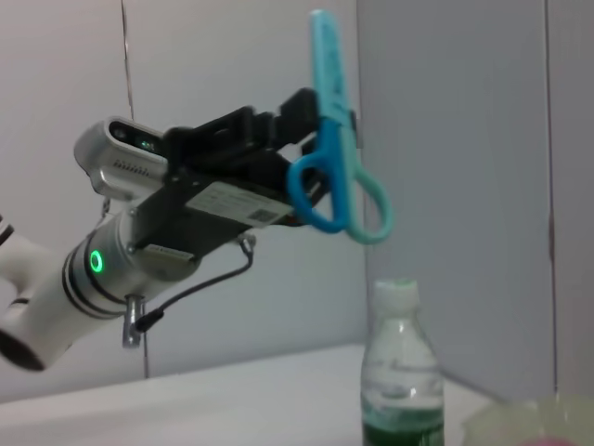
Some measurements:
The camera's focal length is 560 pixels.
At what distance from the camera does the bottle near (400, 371) appear?
A: 620 millimetres
B: 390 millimetres
-> B
Give me the range from the camera to the point at (228, 272).
A: 322 millimetres
B: 199 millimetres
C: 841 millimetres
D: 520 millimetres
-> C
What's the distance from my viewpoint to the point at (12, 161)?
A: 729 millimetres
B: 413 millimetres
-> A
does the point at (80, 213) sit closer to the lens than the point at (568, 36) does
A: Yes
B: No
-> B
How far does the point at (540, 406) lie from the point of view of this shot?
A: 501 millimetres
B: 340 millimetres
-> A
